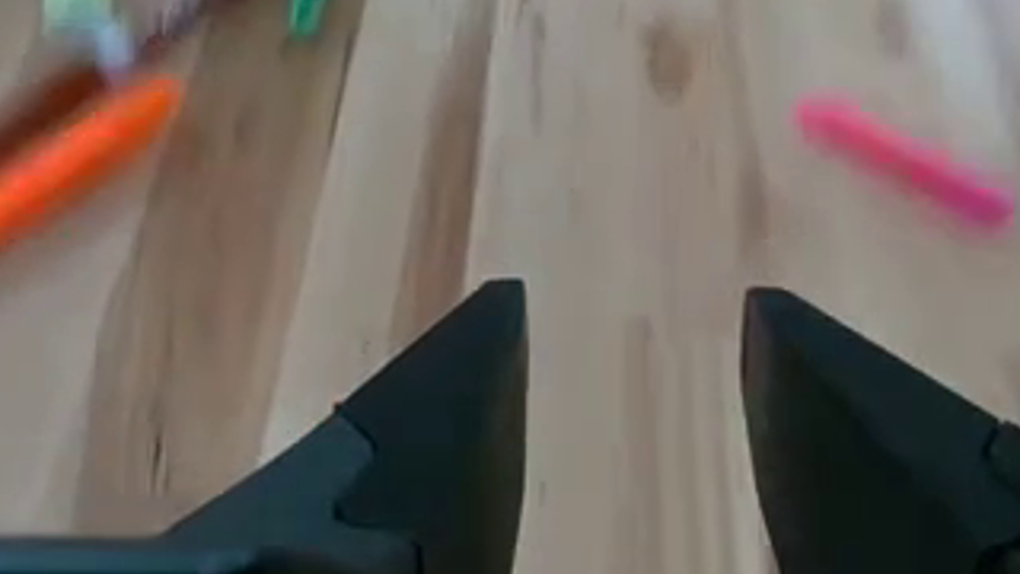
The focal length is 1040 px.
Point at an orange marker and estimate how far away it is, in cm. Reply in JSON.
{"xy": [39, 183], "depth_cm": 25.9}
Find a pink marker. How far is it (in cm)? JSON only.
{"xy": [833, 122], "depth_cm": 37.7}
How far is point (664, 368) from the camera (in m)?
0.30
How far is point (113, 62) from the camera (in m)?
0.30
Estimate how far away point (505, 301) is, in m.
0.10
